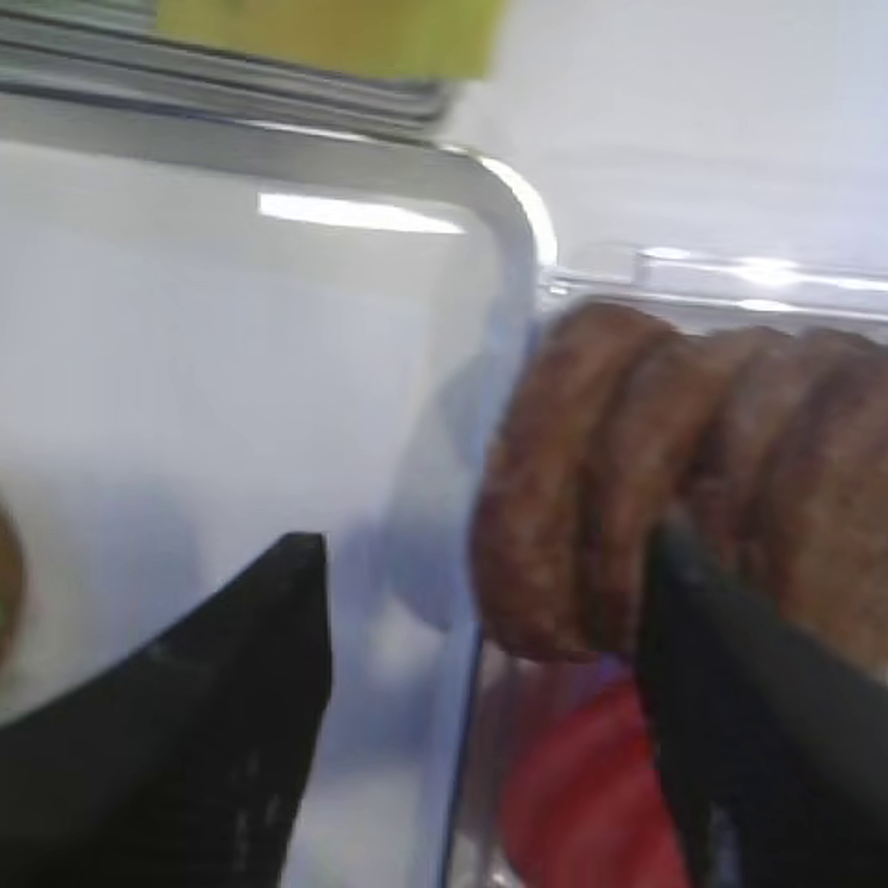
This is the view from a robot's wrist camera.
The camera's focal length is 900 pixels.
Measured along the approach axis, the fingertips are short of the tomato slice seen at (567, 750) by 6.7 centimetres.
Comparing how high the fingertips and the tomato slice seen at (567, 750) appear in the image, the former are higher.
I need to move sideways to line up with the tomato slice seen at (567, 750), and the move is 2.0 centimetres to the right.
